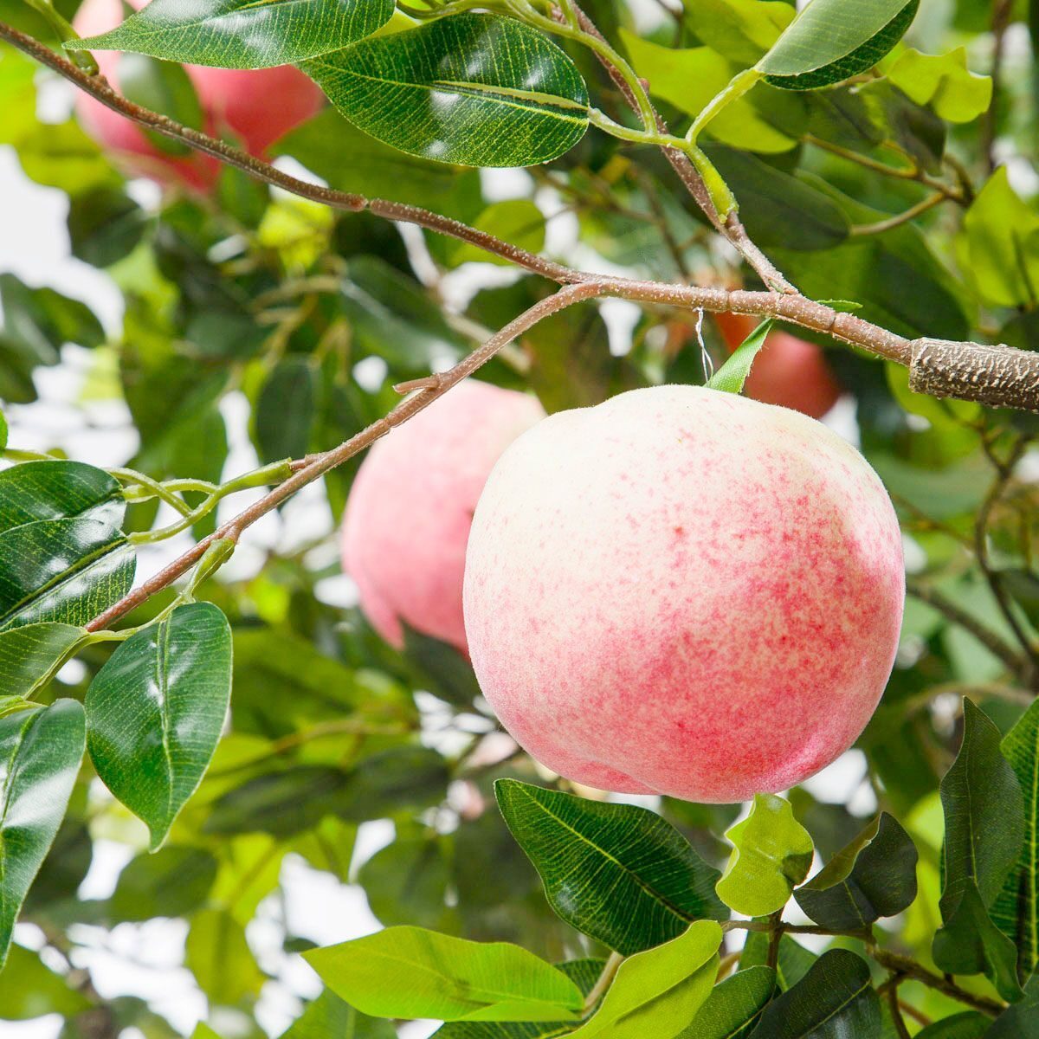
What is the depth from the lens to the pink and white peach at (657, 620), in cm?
73.8
